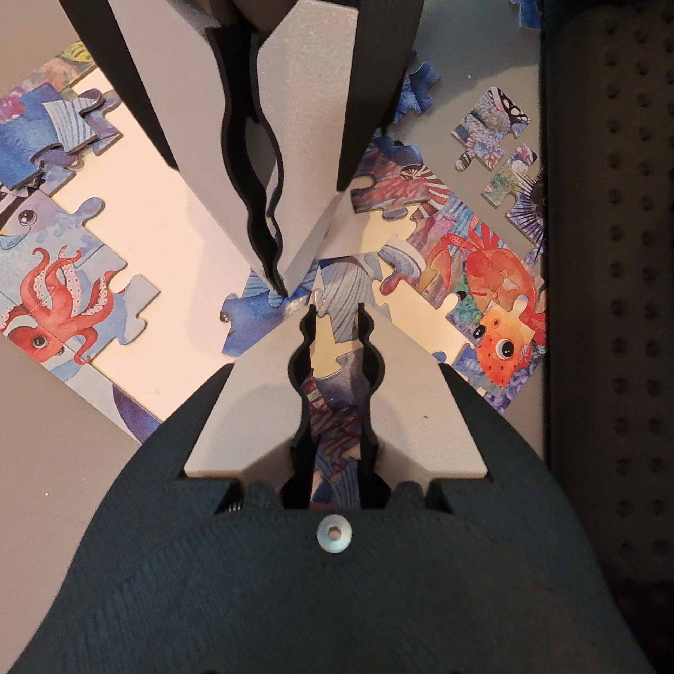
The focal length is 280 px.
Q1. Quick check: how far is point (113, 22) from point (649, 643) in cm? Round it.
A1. 32

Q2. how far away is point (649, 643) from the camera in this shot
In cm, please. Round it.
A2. 14

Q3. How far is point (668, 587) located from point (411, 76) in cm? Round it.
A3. 31

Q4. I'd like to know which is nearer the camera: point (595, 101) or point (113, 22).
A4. point (113, 22)

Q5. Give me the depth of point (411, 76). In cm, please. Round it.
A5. 17

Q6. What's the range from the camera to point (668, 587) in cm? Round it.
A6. 15

